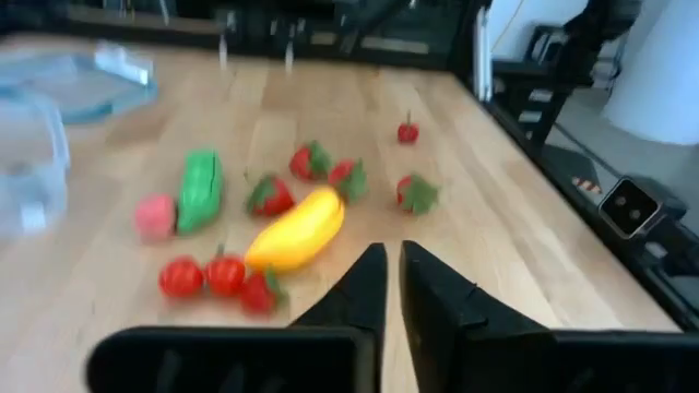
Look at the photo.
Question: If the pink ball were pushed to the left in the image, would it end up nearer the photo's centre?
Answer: no

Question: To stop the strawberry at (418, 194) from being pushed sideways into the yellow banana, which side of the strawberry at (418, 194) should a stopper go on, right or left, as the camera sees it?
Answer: left

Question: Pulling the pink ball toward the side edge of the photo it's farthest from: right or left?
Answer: right

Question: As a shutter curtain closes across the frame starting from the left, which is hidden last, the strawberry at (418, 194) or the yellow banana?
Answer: the strawberry

